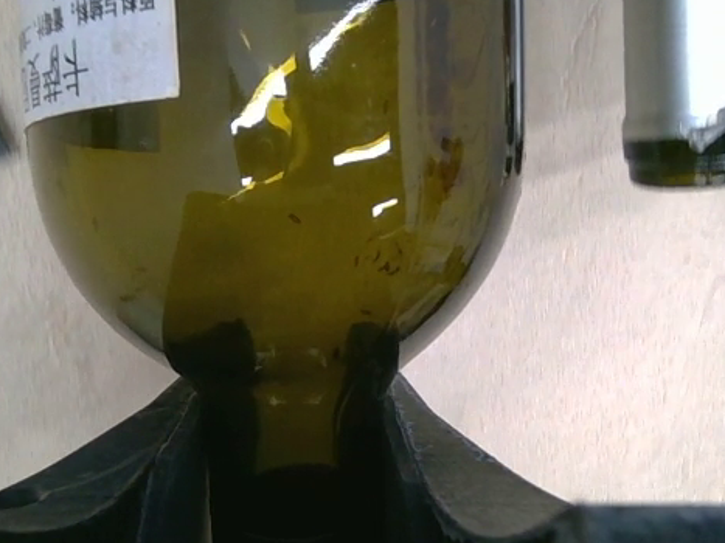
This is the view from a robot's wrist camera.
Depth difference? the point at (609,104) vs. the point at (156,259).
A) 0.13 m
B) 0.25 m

A) 0.13 m

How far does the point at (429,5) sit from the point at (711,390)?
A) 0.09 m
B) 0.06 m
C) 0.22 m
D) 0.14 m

C) 0.22 m

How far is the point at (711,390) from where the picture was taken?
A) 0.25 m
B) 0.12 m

A) 0.25 m

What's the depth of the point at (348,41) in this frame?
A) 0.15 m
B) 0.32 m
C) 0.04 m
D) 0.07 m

D) 0.07 m

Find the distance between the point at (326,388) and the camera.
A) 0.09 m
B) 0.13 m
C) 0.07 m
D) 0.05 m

A) 0.09 m

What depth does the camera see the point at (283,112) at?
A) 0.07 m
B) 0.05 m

A) 0.07 m

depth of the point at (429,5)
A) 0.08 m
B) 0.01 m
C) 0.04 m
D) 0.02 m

A) 0.08 m

